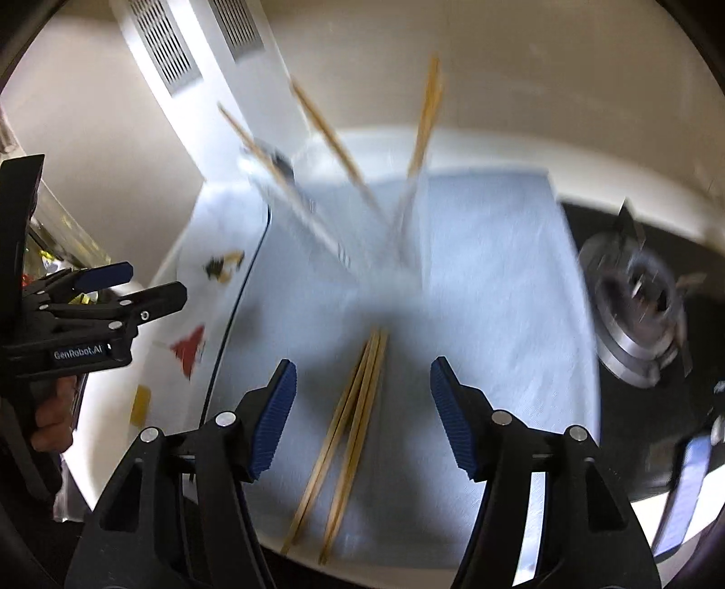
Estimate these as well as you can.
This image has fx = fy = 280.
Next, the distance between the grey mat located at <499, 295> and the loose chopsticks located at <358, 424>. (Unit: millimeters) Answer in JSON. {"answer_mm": 185}
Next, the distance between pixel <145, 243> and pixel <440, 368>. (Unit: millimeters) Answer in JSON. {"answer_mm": 431}
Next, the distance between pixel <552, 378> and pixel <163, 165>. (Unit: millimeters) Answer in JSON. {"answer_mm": 560}
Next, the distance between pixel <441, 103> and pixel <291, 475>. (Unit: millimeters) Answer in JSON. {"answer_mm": 519}
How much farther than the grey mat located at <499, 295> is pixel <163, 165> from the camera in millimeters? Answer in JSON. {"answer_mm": 57}
